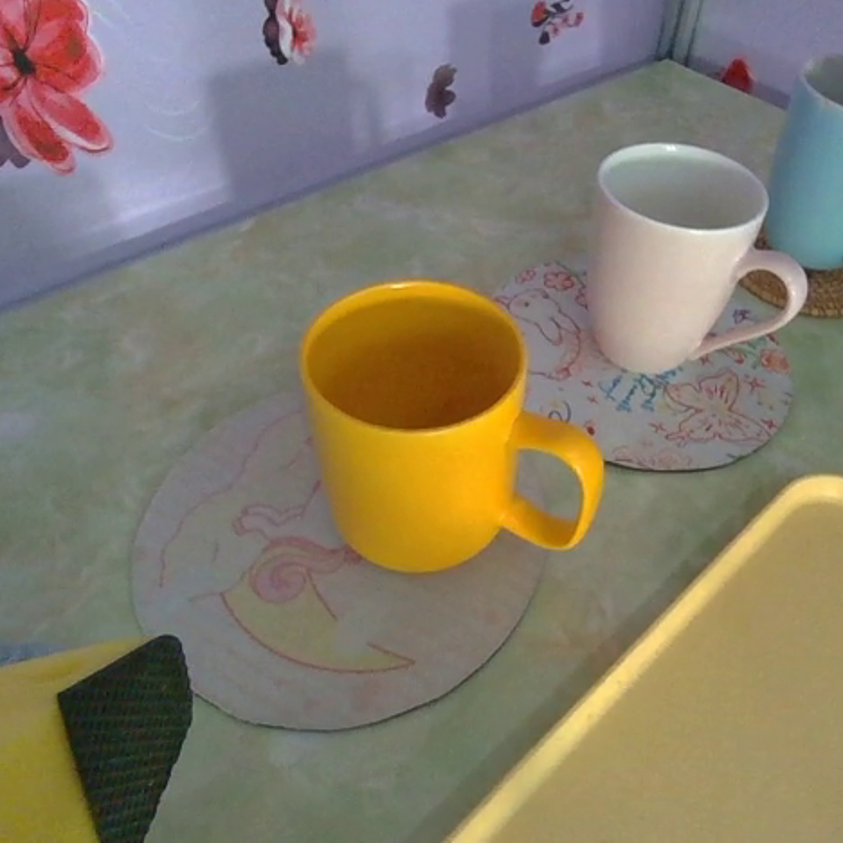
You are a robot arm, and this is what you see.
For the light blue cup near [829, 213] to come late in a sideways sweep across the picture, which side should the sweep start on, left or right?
left
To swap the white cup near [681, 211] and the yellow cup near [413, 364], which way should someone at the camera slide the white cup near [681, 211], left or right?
left
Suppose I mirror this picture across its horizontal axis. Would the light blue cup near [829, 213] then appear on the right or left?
right
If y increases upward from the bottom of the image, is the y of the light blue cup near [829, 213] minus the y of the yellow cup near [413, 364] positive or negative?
positive
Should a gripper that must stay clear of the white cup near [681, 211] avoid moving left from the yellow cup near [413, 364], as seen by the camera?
no
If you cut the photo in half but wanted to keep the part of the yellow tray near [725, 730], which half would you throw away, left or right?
left
